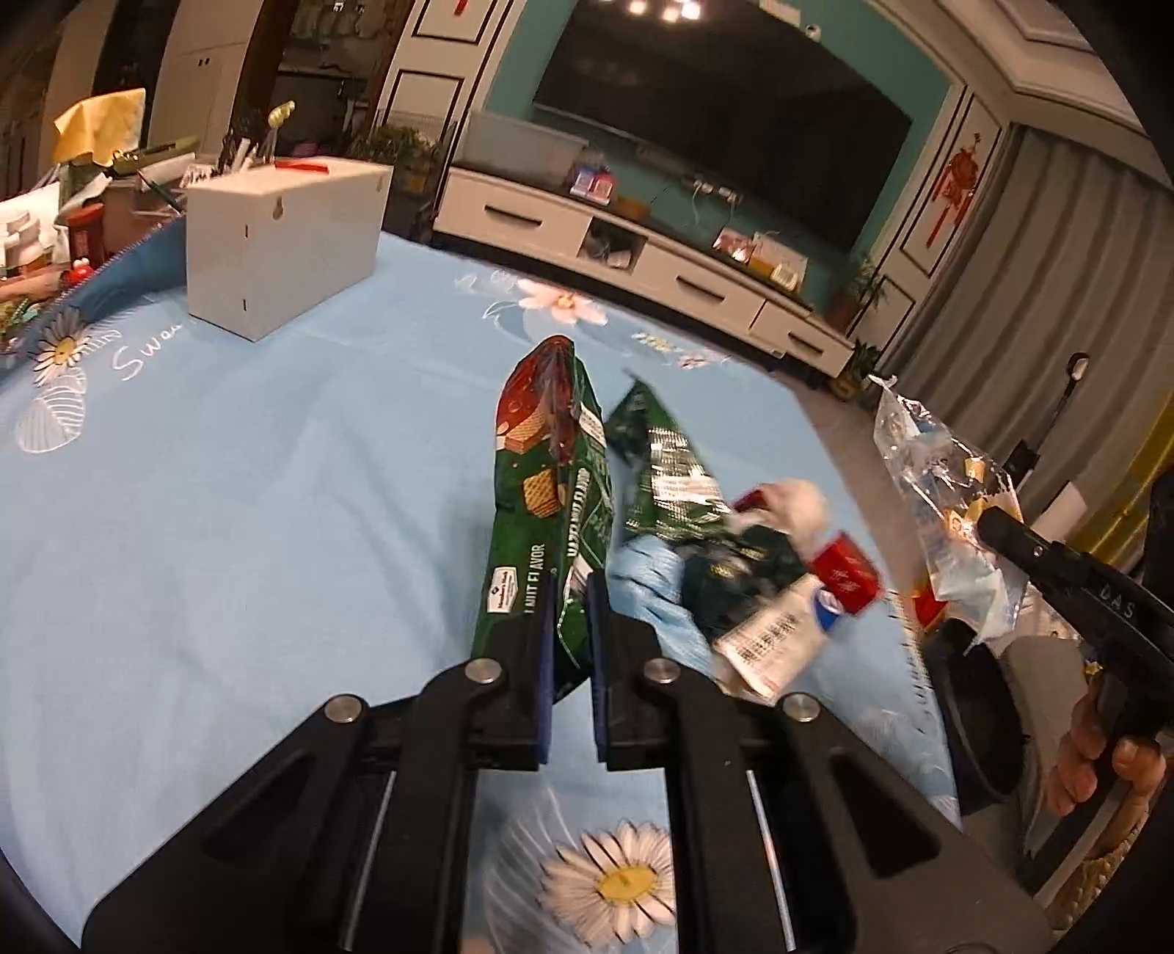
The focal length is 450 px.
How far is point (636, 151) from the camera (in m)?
1.617
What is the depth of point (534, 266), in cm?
175.2
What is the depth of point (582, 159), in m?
1.515
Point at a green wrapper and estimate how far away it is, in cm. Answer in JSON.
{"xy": [552, 485], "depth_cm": 12.6}
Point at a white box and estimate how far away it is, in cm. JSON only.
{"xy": [275, 240], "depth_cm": 24.3}
